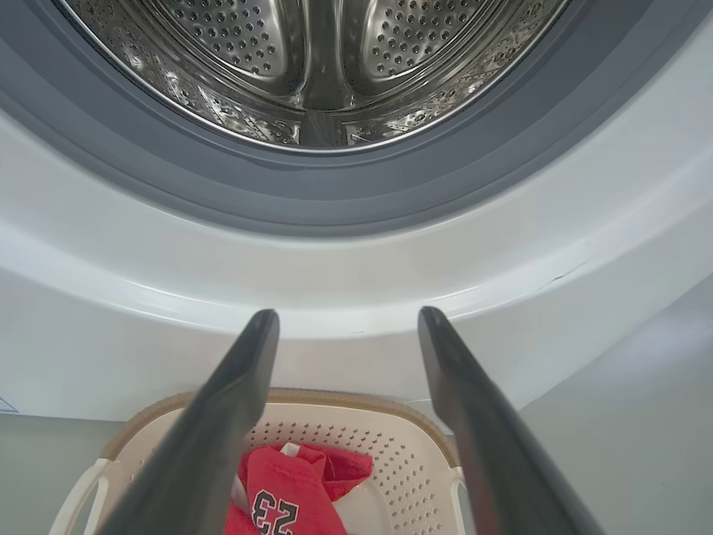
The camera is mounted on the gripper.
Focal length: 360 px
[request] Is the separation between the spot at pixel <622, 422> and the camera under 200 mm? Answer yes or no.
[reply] no
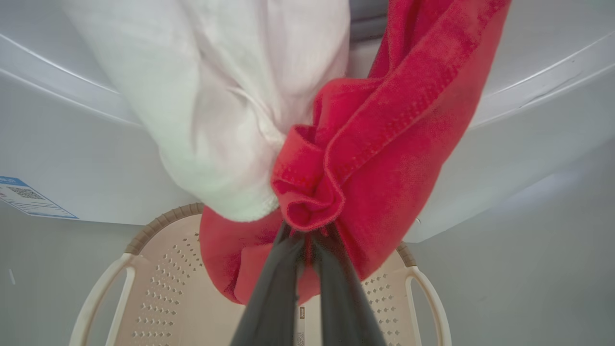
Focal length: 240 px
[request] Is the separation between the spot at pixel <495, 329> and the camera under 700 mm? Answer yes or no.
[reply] yes
